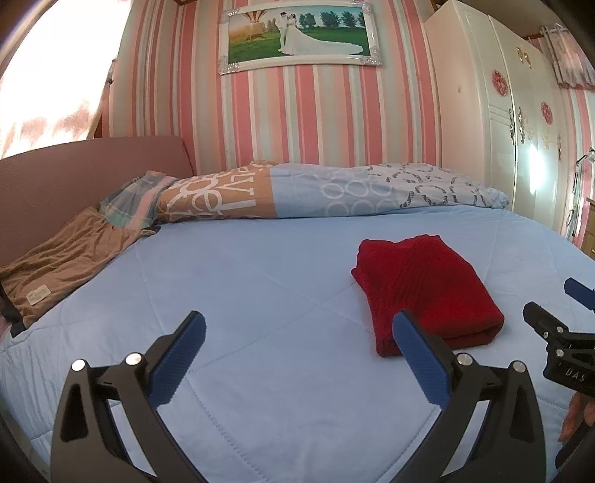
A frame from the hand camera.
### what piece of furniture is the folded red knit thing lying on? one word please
bed

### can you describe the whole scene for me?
it's a bedroom seen from over a big bed with a light blue cover, with some folded fabric on it and a rolled-up patterned quilt along the far side. the walls have pink and cream stripes, with a framed picture hanging up and a tall wardrobe on the right. dark gripper fingers with blue pads stick into view at the bottom and right.

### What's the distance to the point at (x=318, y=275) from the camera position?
483 millimeters.

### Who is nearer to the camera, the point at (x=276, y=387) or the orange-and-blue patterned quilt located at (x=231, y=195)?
The point at (x=276, y=387).

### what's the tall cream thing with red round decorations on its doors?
a wardrobe

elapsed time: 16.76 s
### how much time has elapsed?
16.76 seconds have elapsed.

